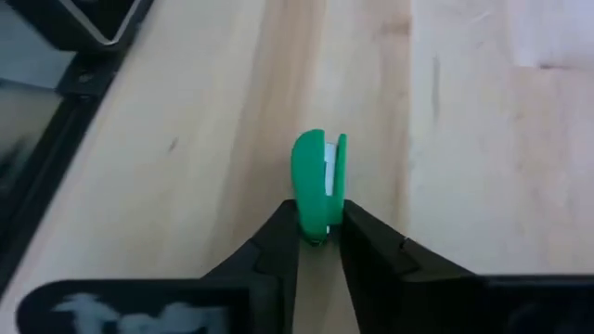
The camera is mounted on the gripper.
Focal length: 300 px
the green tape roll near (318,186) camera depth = 3.9 inches
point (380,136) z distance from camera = 4.8 inches
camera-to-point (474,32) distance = 5.6 inches
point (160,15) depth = 6.2 inches
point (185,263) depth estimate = 4.2 inches
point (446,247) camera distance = 4.1 inches
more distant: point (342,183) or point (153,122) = Point (153,122)
